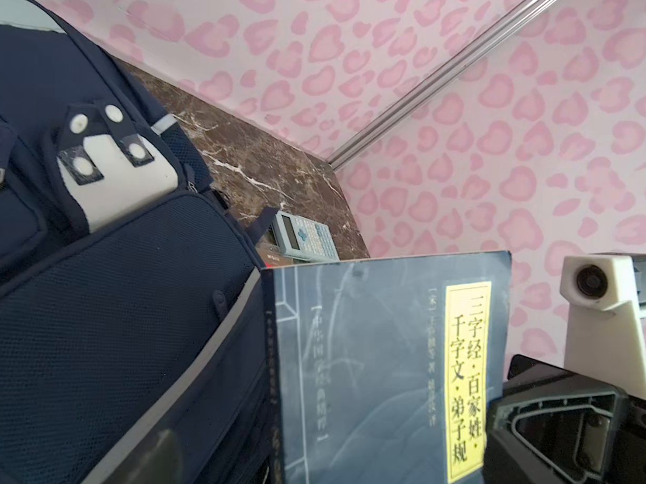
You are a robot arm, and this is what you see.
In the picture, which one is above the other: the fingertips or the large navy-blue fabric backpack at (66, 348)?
The large navy-blue fabric backpack at (66, 348).
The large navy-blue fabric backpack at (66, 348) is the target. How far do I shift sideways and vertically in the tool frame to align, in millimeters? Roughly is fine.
149mm to the left, 50mm down.
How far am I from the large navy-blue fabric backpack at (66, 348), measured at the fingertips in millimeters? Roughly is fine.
Roughly 183mm.
